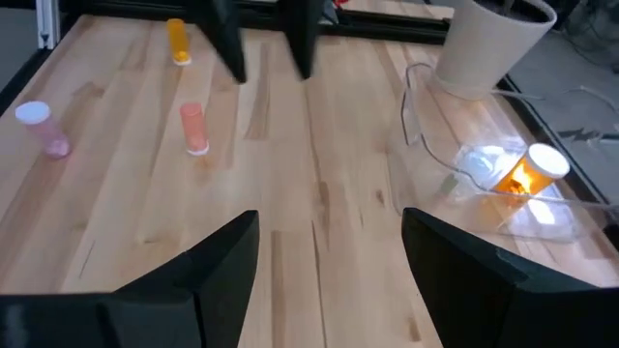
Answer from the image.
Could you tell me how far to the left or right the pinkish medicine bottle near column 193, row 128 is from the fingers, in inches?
About 5.3 inches to the left.

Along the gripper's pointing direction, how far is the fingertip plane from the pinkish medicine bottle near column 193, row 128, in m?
Approx. 0.246 metres.

